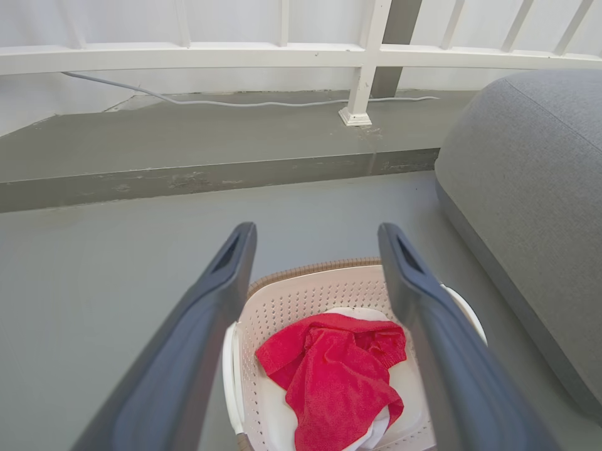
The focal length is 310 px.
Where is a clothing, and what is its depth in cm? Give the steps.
Pixel: (328, 357)
Edges: (285, 400), (404, 350)
Size in the image = √((404 - 285)² + (400 - 350)²) = 129 px
Physical size ≈ 18.7 cm
Distance = focal length · physical size / size in the image = 310 · 18.7 / 129 = 44.9 cm
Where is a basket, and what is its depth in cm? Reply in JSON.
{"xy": [297, 293], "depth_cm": 42.5}
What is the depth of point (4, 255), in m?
0.525
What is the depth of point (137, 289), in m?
0.512
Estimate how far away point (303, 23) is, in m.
0.812
